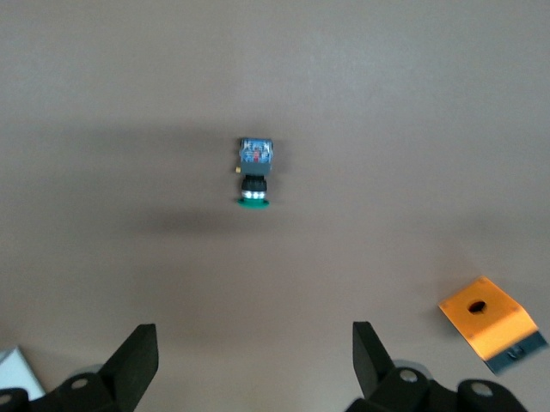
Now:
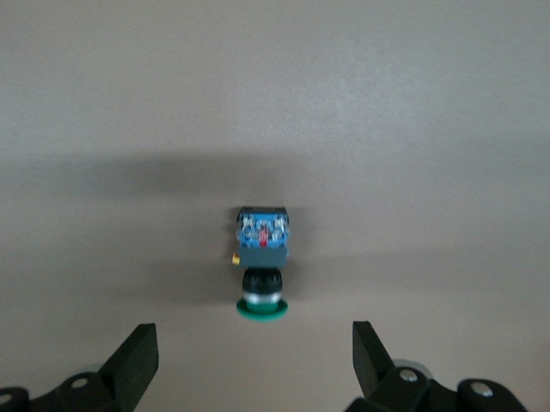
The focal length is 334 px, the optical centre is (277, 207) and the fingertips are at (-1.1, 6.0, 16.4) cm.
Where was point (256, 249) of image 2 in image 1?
[251, 163]
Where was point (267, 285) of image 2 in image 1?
[257, 185]
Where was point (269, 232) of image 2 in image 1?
[260, 152]
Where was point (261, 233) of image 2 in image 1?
[255, 153]
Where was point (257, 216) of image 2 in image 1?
[252, 141]
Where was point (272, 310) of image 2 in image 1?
[260, 203]
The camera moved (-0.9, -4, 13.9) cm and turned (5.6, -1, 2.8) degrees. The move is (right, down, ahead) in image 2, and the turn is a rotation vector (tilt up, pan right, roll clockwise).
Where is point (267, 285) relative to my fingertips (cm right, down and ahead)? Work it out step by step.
Same point in image 1: (257, 185)
Lens distortion: small
Without the rotation = (257, 185) rotated by (-5.6, 1, -2.8) degrees = (263, 219)
Shift in y = 219 - 285 = -66 px
Pixels from centre = 219 - 207 = 12 px
Depth = (focal length × move down - pixels from centre × move ahead) / shift = (334 × (-4) - 12 × 13.9) / (-66) = (-1336 - 166.8) / (-66) = -1502.8 / (-66) = 22.8 cm
Right of the camera = (x - centre x) × depth / focal length = (267 - 277) × 22.8 / 334 = -0.7 cm
Down from the camera = (y - centre y) × depth / focal length = (285 - 207) × 22.8 / 334 = 5.3 cm
From the fingertips = (right, down, depth) - fingertips = (-0.7, 5.3, 22.8) - (-1.1, 6.0, 16.4) = (0.4, -0.7, 6.4) cm
Between the fingers? no
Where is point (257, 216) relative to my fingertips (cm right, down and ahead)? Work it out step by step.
Same point in image 1: (252, 141)
Lens distortion: small
Without the rotation = (252, 141) rotated by (-5.6, 1, -2.8) degrees = (256, 176)
Shift in y = 176 - 216 = -40 px
Pixels from centre = 176 - 207 = -31 px
Depth = (focal length × move down - pixels from centre × move ahead) / shift = (334 × (-4) - (-31) × 13.9) / (-40) = (-1336 - (-430.9)) / (-40) = -905.1 / (-40) = 22.6 cm
Right of the camera = (x - centre x) × depth / focal length = (257 - 277) × 22.6 / 334 = -1.4 cm
Down from the camera = (y - centre y) × depth / focal length = (216 - 207) × 22.6 / 334 = 0.6 cm
From the fingertips = (right, down, depth) - fingertips = (-1.4, 0.6, 22.6) - (-1.1, 6.0, 16.4) = (-0.3, -5.4, 6.2) cm
Between the fingers? no
